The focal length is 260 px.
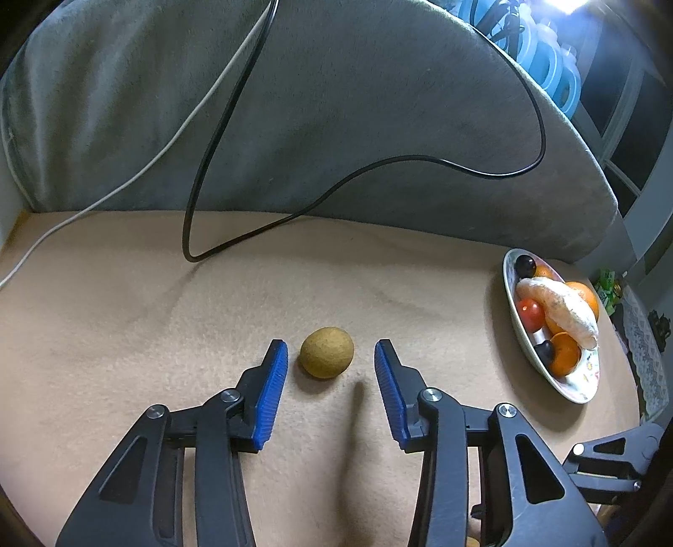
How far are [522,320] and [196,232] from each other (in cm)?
29.6

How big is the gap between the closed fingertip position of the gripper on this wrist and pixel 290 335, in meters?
0.028

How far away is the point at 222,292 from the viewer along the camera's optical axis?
0.149 m

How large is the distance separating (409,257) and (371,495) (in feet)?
0.603

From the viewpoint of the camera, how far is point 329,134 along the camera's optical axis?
0.167 meters

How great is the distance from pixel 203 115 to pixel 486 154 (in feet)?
0.771

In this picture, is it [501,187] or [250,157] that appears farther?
[501,187]

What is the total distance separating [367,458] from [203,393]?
9.0 cm

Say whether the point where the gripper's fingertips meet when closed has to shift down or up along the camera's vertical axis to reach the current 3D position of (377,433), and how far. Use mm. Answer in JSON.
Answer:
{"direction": "down", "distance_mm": 48}

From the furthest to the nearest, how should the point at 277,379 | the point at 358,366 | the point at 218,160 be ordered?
the point at 218,160
the point at 358,366
the point at 277,379

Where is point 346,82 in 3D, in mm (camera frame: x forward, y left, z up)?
(136, -10, 132)

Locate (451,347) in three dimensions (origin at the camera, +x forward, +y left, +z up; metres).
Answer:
(0.170, -0.087, -0.049)

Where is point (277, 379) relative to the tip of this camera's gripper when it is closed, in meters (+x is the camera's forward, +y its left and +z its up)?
(-0.031, 0.022, -0.006)

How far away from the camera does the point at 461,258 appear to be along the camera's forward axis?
24.4cm

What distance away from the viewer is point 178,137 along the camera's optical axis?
0.468 feet

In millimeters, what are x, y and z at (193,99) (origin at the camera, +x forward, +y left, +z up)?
(124, 91, 120)

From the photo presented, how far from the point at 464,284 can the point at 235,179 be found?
0.715ft

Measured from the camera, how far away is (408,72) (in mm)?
131

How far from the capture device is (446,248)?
0.808 feet

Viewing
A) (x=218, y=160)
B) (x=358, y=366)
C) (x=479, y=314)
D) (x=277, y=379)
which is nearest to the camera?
(x=277, y=379)

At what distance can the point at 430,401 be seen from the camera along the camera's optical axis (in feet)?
0.242

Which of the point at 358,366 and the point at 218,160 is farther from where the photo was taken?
the point at 218,160

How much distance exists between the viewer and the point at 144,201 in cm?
17.1

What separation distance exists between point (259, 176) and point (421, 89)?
0.459 ft

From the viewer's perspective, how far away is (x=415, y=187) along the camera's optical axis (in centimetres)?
21.3

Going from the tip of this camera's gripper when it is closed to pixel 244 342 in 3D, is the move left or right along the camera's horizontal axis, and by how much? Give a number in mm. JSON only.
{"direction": "left", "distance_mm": 47}

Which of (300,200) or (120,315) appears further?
(300,200)
